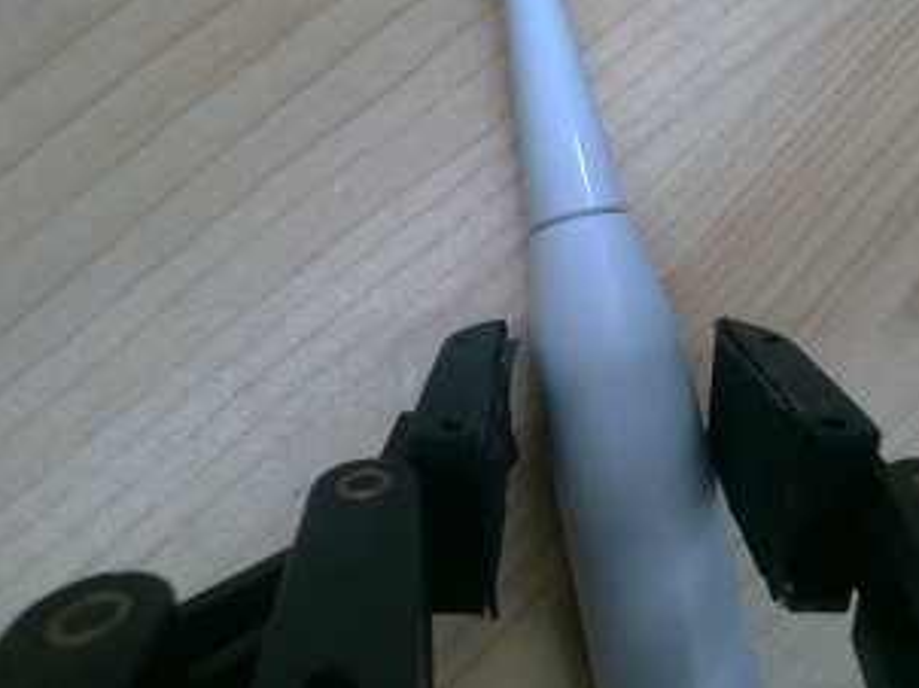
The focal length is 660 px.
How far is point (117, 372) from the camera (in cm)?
10.9
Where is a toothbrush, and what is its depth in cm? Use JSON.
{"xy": [661, 601], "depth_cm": 8.2}
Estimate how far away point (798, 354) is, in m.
0.082
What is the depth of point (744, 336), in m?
0.086
